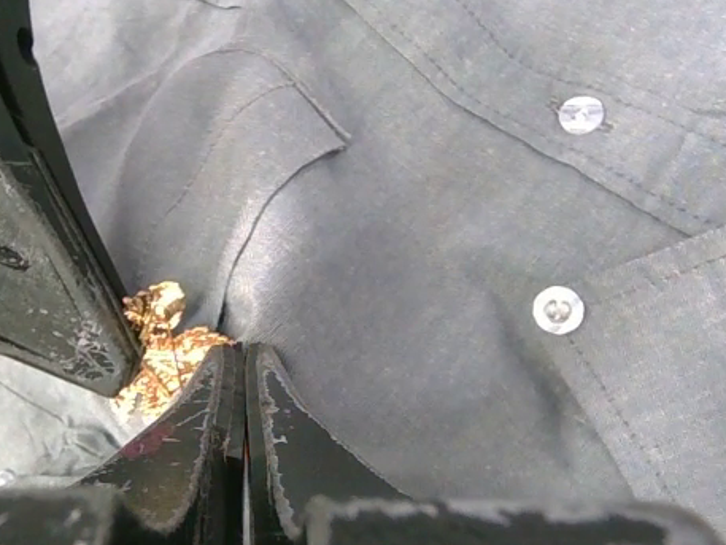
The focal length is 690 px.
Taking depth into account, the spot at pixel (x=46, y=140) and the brooch at (x=161, y=342) are 5.5 centimeters apart.
Measured in 3D, the distance from the spot at pixel (x=653, y=123) to the shirt at (x=542, y=166) is 3.0 centimeters.
The camera's distance to the spot at pixel (x=46, y=140) comes out to 15.1 centimeters.
Seen from the camera, the brooch at (x=161, y=342) lies at a depth of 15.9 centimeters.
From the lens, the shirt at (x=542, y=166) is about 20.3 centimeters away.
The depth at the spot at pixel (x=323, y=243) is 17.2 centimeters.
From the lens, the spot at pixel (x=661, y=409) is about 16.9 centimeters away.
